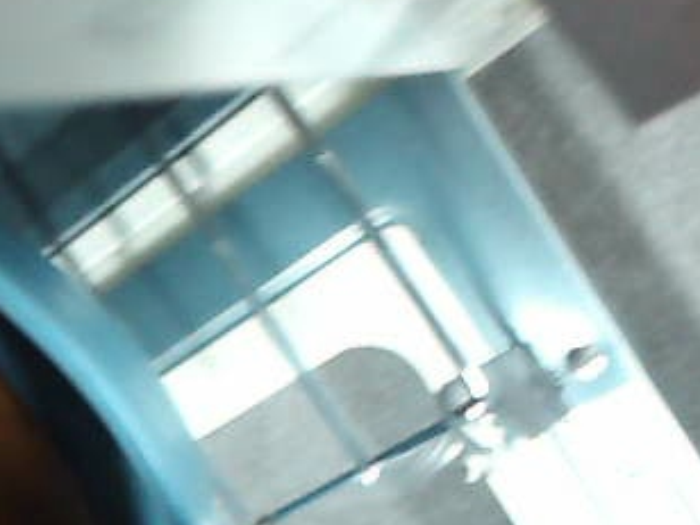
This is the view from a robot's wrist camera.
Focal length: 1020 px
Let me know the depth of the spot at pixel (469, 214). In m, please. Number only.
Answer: 0.191
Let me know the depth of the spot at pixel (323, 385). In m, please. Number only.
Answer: 0.246
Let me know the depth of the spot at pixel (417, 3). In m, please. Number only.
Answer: 0.093
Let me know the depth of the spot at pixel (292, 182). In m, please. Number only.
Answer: 0.198
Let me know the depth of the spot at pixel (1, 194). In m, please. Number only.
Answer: 0.199
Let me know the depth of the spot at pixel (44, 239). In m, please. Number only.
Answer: 0.202
